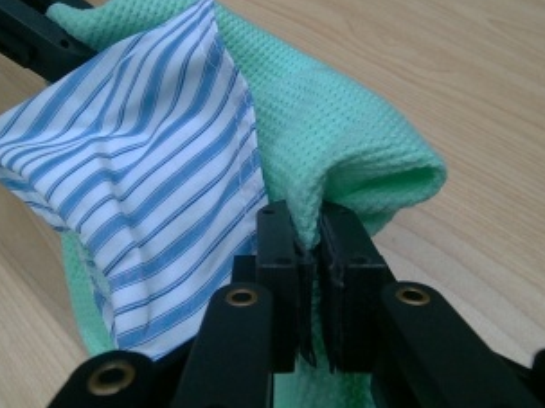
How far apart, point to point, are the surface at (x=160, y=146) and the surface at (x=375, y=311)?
Straight-line distance, the surface at (x=160, y=146) to the surface at (x=375, y=311): 7.8 cm.
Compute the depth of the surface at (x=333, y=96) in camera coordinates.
The distance from the camera to the surface at (x=333, y=96) is 10.7 cm.
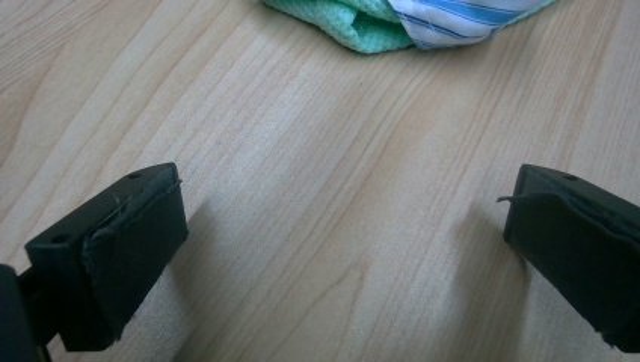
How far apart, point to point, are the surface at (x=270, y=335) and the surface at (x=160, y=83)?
Straight-line distance, the surface at (x=270, y=335) to the surface at (x=160, y=83): 9.2 cm.
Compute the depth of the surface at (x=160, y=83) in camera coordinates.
The distance from the camera to the surface at (x=160, y=83) is 11.6 cm.
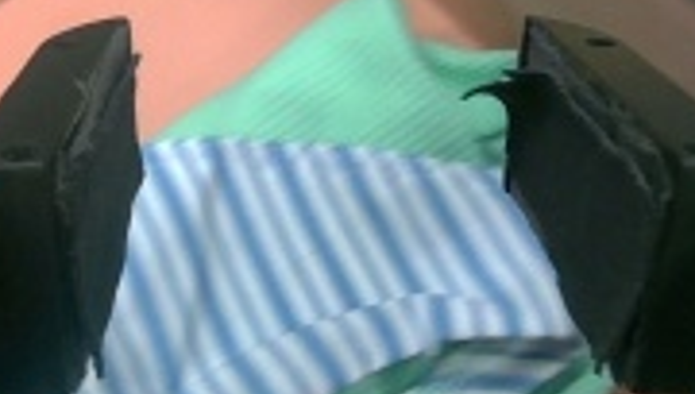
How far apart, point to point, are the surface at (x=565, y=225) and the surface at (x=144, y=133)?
Straight-line distance, the surface at (x=565, y=225) to the surface at (x=144, y=133): 18.8 cm.
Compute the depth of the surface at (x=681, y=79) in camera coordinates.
The distance from the camera to the surface at (x=681, y=79) is 19.0 cm.
